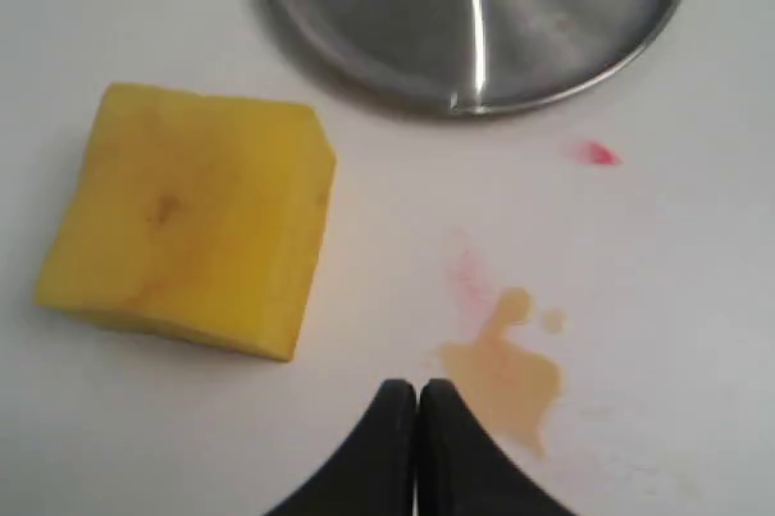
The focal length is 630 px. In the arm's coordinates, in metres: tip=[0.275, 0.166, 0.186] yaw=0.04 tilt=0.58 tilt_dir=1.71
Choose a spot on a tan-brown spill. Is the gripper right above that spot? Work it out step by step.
Tan-brown spill: at (506, 370)
Going straight down, the gripper lands at: (429, 435)
Error right in the image ≈ 0.039 m
Error up in the image ≈ 0.032 m
Image right, in the arm's axes = (cos(yaw), sin(yaw)) = (cos(0.04), sin(0.04)) = (0.999, 0.040)
Image up, in the arm's axes = (-sin(yaw), cos(yaw)) = (-0.040, 0.999)
Move = error right × image right + error up × image up = 0.039 × (0.999, 0.040) + 0.032 × (-0.040, 0.999) = (0.038, 0.034) m
Goal = tip + move = (0.275, 0.166) + (0.038, 0.034) = (0.313, 0.200) m
Length of the move = √(0.038² + 0.034²) = 0.051 m
Lined up (within 0.02 m)? 0.051 ≥ 0.02, so no
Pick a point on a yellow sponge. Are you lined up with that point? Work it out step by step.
Yellow sponge: at (194, 218)
Going straight down, the gripper lands at: (429, 435)
Error right in the image ≈ -0.102 m
Error up in the image ≈ 0.092 m
Image right, in the arm's axes = (cos(yaw), sin(yaw)) = (cos(0.04), sin(0.04)) = (0.999, 0.040)
Image up, in the arm's axes = (-sin(yaw), cos(yaw)) = (-0.040, 0.999)
Move = error right × image right + error up × image up = -0.102 × (0.999, 0.040) + 0.092 × (-0.040, 0.999) = (-0.106, 0.088) m
Goal = tip + move = (0.275, 0.166) + (-0.106, 0.088) = (0.169, 0.254) m
Length of the move = √((-0.106)² + 0.088²) = 0.138 m
Lined up (within 0.02 m)? 0.138 ≥ 0.02, so no
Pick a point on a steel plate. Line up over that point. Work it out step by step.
Steel plate: at (474, 46)
Going straight down, the gripper lands at: (429, 435)
Error right in the image ≈ 0.026 m
Error up in the image ≈ 0.221 m
Image right, in the arm's axes = (cos(yaw), sin(yaw)) = (cos(0.04), sin(0.04)) = (0.999, 0.040)
Image up, in the arm's axes = (-sin(yaw), cos(yaw)) = (-0.040, 0.999)
Move = error right × image right + error up × image up = 0.026 × (0.999, 0.040) + 0.221 × (-0.040, 0.999) = (0.017, 0.222) m
Goal = tip + move = (0.275, 0.166) + (0.017, 0.222) = (0.292, 0.388) m
Length of the move = √(0.017² + 0.222²) = 0.223 m
Lined up before the move (within 0.02 m)? 0.223 ≥ 0.02, so no
